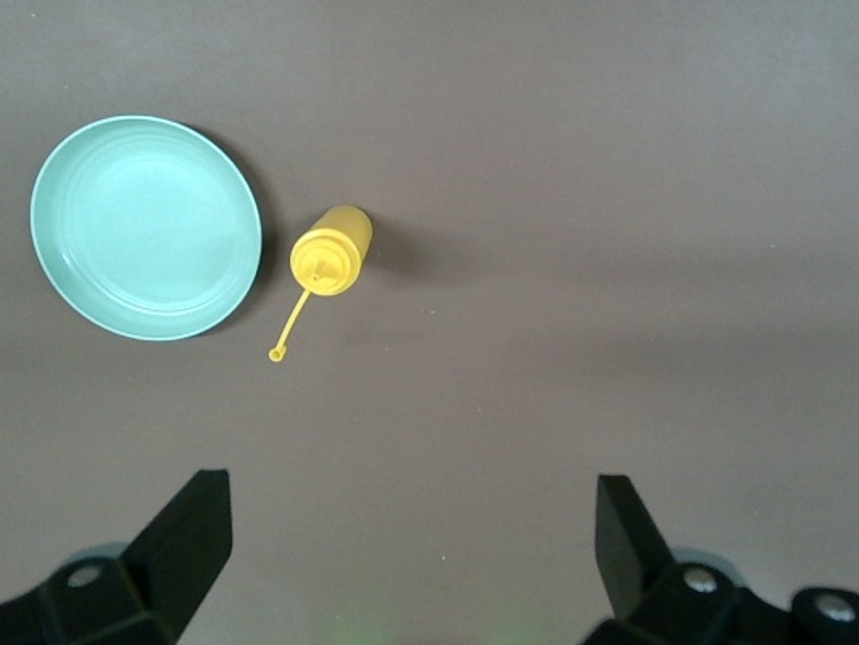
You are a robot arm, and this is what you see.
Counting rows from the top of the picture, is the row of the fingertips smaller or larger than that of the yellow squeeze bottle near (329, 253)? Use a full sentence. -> The row number is larger for the fingertips.
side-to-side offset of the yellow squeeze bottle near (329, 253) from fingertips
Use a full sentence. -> The lateral offset of the yellow squeeze bottle near (329, 253) from the gripper fingertips is 0.074 m to the left.
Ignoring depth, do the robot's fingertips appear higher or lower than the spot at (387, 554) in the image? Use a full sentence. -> In the image, the robot's fingertips appear higher than the spot at (387, 554).
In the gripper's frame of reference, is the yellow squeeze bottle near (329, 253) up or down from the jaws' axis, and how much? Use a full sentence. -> The gripper's vertical error to the yellow squeeze bottle near (329, 253), expressed in its own frame, is 0.034 m up.
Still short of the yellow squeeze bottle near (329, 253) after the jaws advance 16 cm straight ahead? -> yes
